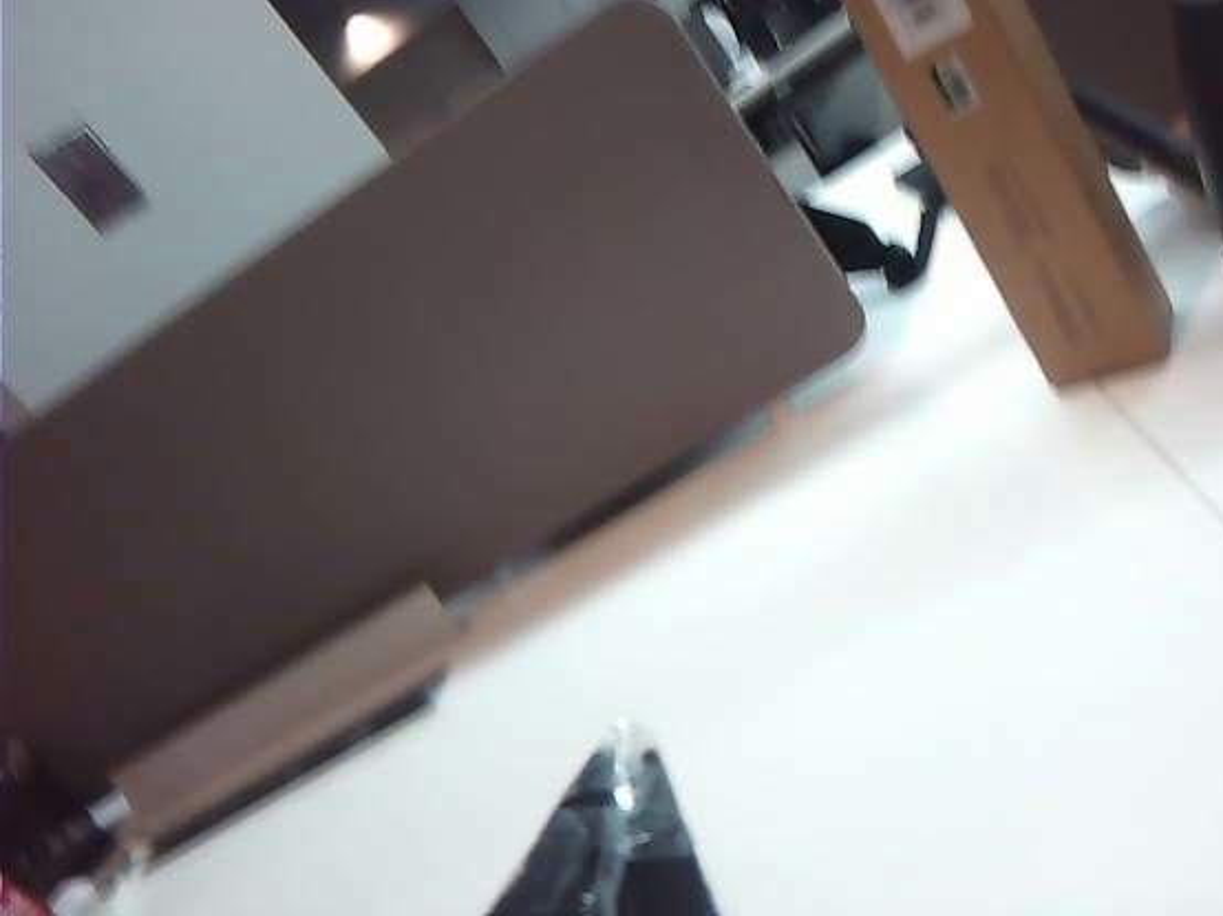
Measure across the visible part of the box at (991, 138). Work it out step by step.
Actual span ≈ 8.1 cm
Opposite edges: (934, 167), (1071, 99)
Span in pixels = sqrt((1071 - 934)^2 + (167 - 99)^2) = 153 px
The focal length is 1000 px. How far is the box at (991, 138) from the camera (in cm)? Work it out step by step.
Depth = focal length * actual span / span in pixels = 1000 * 8.1 / 153 = 52.9 cm
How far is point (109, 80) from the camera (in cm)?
243.5
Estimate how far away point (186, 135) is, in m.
2.476
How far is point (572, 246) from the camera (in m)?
0.742
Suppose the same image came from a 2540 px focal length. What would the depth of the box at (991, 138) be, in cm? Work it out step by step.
Depth = focal length * actual span / span in pixels = 2540 * 8.1 / 153 = 134.5 cm
